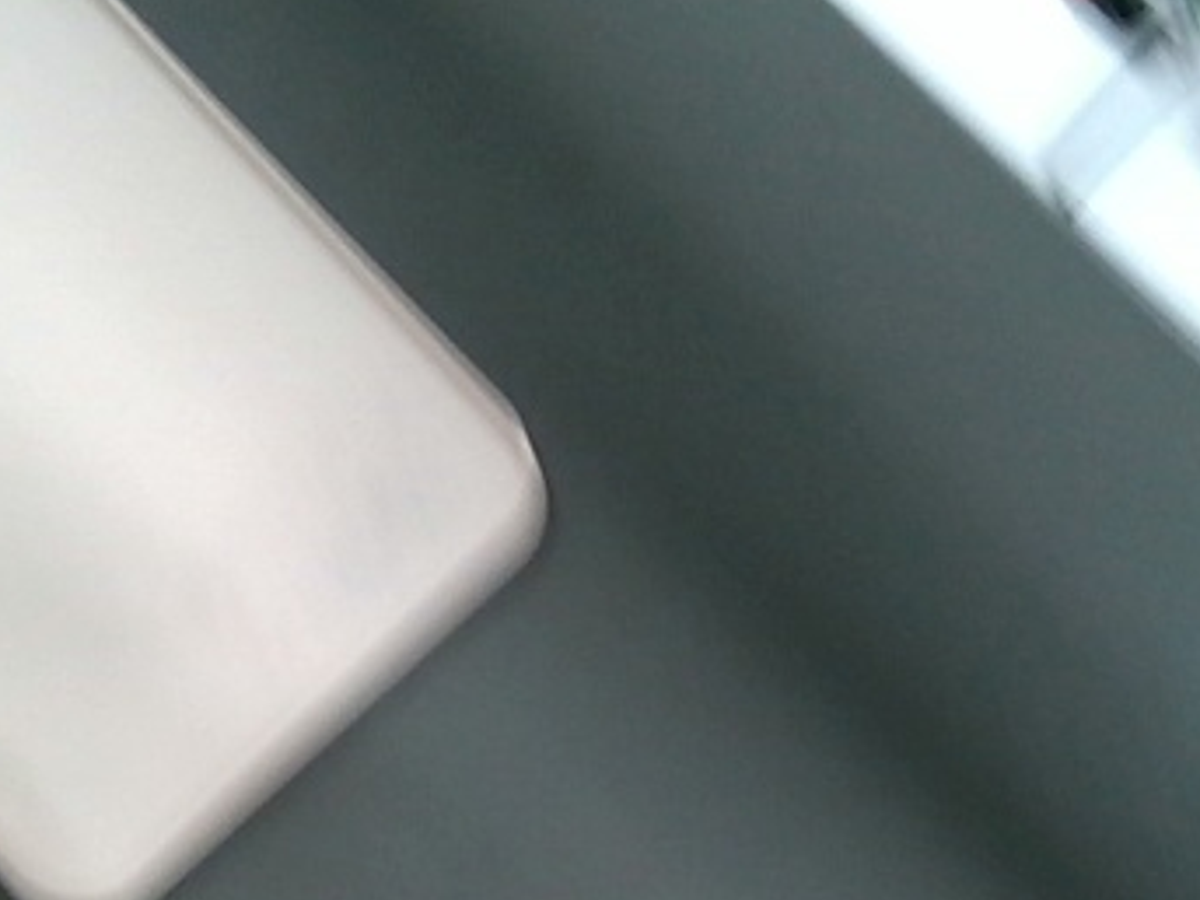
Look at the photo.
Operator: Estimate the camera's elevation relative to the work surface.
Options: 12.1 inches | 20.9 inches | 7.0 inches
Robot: 20.9 inches
